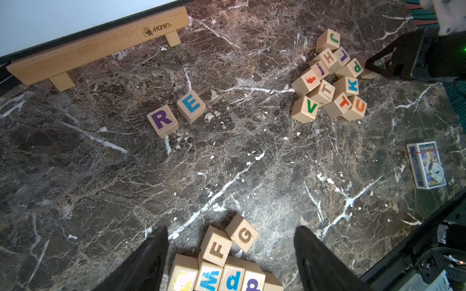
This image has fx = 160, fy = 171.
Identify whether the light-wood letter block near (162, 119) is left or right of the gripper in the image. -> Left for the light-wood letter block near (162, 119).
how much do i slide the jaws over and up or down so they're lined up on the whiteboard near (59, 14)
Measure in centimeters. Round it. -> It needs 17 cm left and 12 cm up.
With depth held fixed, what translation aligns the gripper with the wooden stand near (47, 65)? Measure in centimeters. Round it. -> Adjust 19 cm left and 8 cm up.
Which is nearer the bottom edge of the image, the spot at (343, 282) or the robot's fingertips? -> The spot at (343, 282) is closer to the bottom edge than the robot's fingertips.
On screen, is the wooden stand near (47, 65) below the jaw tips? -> No.
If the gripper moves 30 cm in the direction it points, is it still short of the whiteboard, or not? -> No.
